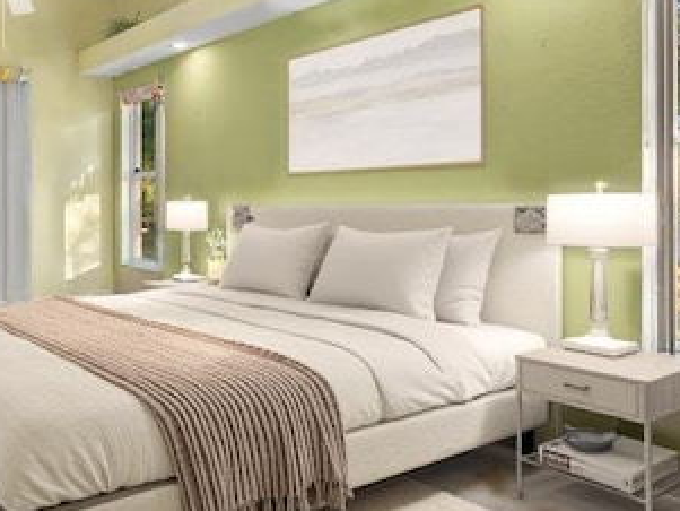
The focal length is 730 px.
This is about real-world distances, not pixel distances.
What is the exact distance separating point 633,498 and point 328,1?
326 centimetres

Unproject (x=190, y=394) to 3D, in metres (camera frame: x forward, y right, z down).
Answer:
(2.26, -0.47, 0.43)

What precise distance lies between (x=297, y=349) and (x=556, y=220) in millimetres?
1216

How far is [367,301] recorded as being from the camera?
12.3 feet

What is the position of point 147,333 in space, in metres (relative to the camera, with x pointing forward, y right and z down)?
(3.05, -0.83, 0.34)

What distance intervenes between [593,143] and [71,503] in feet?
8.98

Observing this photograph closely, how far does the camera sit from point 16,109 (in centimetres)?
628

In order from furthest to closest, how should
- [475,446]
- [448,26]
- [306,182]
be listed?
1. [306,182]
2. [448,26]
3. [475,446]

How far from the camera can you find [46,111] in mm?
6522

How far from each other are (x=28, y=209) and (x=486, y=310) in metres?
4.49

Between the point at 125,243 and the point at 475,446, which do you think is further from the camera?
the point at 125,243

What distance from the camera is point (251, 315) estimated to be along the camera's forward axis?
3.59 meters

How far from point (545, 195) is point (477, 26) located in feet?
3.19

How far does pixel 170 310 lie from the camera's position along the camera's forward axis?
3741mm

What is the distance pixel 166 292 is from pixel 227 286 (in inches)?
15.3

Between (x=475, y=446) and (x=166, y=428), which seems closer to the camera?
(x=166, y=428)

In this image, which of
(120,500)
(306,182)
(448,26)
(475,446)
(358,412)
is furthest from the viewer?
(306,182)

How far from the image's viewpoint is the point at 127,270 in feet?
22.3

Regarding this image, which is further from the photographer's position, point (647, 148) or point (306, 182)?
point (306, 182)

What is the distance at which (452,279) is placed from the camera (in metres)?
3.76

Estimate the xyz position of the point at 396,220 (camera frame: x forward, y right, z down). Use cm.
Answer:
(425, 29, -20)

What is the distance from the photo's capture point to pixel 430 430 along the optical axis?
3.01 meters

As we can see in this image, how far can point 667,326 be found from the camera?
3422 mm
